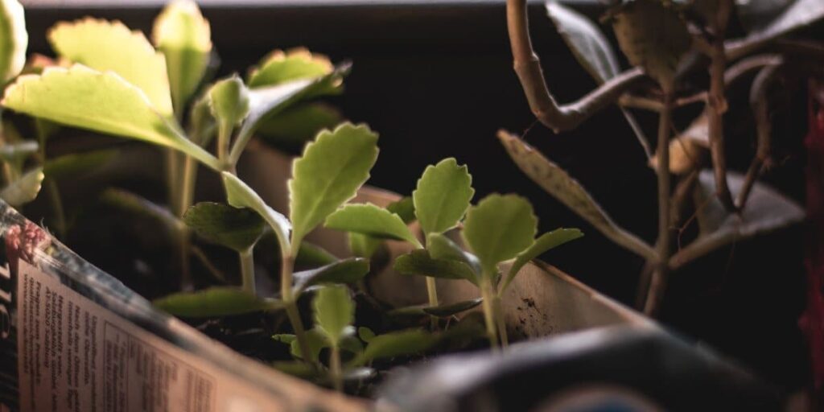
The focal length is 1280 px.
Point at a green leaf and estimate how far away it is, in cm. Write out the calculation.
Position in the image: (570, 194)
Edge pixels: (498, 134), (656, 258)
Span in the image = sqrt((656 - 498)^2 + (258 - 134)^2) = 201 px
Actual span: about 6.5 cm
Distance = focal length * actual span / span in the image = 1280 * 6.5 / 201 = 41.4 cm
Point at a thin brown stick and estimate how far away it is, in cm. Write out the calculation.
Position in the image: (661, 211)
Edge pixels: (653, 315), (668, 88)
Span in the image = sqrt((668 - 653)^2 + (315 - 88)^2) = 227 px
Actual span: about 7.5 cm
Distance = focal length * actual span / span in the image = 1280 * 7.5 / 227 = 42.3 cm
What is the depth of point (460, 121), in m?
0.571
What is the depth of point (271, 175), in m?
0.510
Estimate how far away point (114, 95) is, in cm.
37.7
